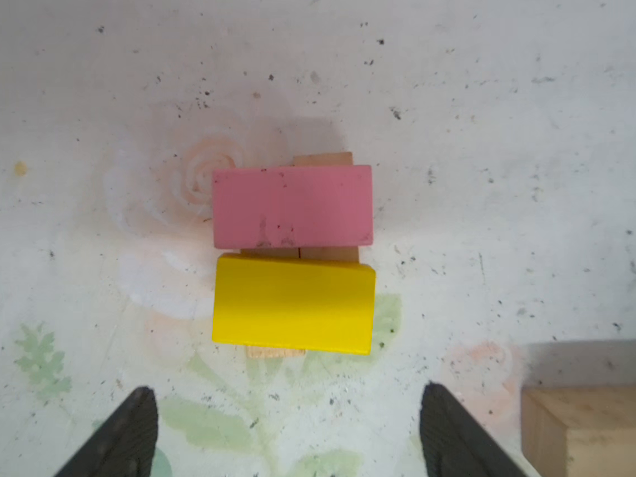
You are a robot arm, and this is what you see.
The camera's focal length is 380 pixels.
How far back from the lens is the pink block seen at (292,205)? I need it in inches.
The pink block seen at (292,205) sits about 5.5in away.
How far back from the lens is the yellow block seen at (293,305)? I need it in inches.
The yellow block seen at (293,305) sits about 5.6in away.
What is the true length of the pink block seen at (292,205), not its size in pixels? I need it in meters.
0.060m or so.
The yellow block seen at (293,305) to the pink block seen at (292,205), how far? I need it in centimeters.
My estimate is 3.5cm.
